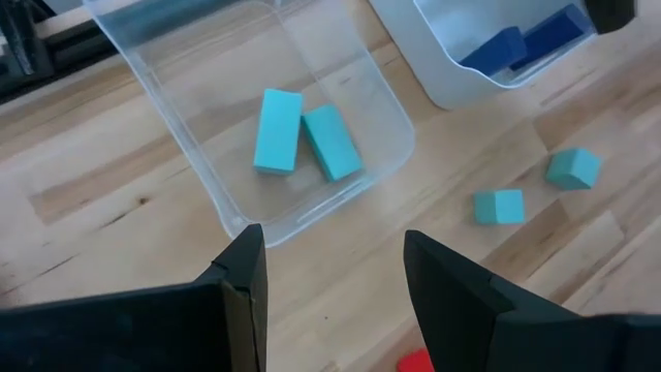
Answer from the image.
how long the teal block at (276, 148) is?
63 mm
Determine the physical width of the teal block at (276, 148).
30 mm
